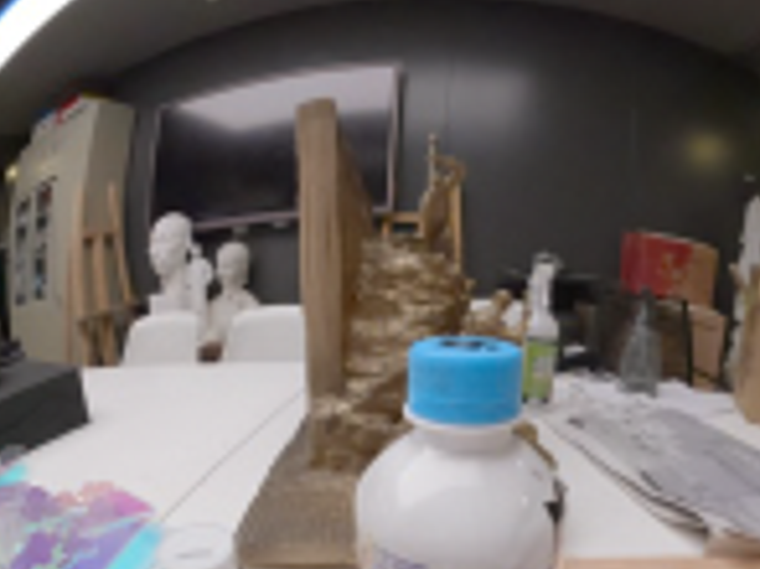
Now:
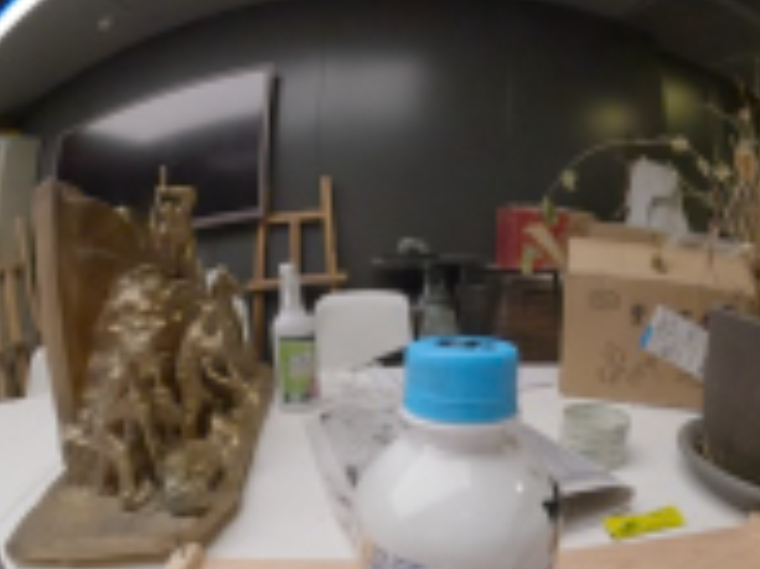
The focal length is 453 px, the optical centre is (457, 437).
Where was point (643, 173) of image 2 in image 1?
[757, 212]
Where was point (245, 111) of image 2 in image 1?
[373, 106]
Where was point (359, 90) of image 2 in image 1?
[487, 99]
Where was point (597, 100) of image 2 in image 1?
[709, 134]
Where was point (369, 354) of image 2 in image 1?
hidden
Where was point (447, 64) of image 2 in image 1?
[572, 83]
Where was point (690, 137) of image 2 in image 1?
out of view
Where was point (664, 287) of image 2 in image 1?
out of view
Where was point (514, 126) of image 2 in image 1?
[636, 152]
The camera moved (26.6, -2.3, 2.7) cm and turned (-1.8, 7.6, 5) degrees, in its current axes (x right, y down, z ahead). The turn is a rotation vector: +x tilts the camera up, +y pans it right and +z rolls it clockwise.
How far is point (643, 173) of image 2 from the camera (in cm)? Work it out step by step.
In image 1: (757, 212)
Lens distortion: too large to triangulate
Estimated depth ≈ 180.5 cm
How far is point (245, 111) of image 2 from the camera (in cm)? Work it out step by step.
In image 1: (373, 106)
Lens distortion: too large to triangulate
Estimated depth ≈ 164.2 cm
